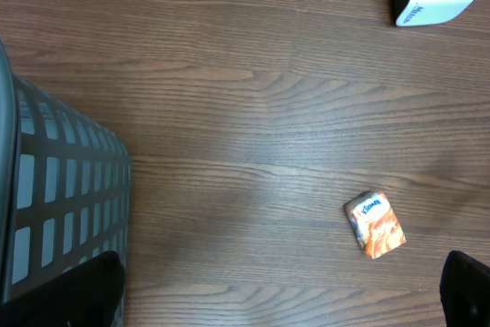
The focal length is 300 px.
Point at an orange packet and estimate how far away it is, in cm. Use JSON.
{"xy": [376, 225], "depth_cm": 37.5}
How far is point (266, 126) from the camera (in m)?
0.395
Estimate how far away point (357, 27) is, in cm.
40.8
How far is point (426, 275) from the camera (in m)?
0.413
